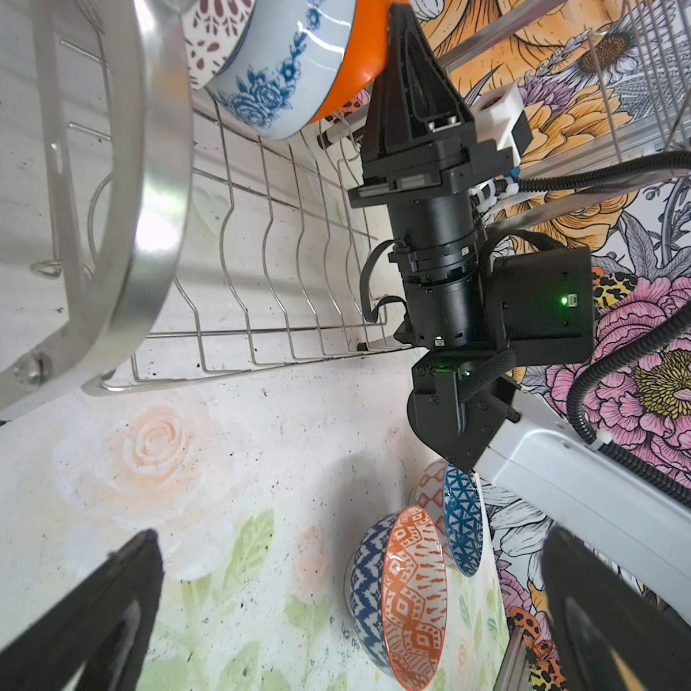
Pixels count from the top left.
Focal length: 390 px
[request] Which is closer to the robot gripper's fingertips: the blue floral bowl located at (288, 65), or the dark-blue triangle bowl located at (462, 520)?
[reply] blue floral bowl
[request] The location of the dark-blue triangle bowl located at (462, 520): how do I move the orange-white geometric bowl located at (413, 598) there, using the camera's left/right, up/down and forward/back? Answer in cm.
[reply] 7.4 to the right / 1.7 up / 10.8 forward
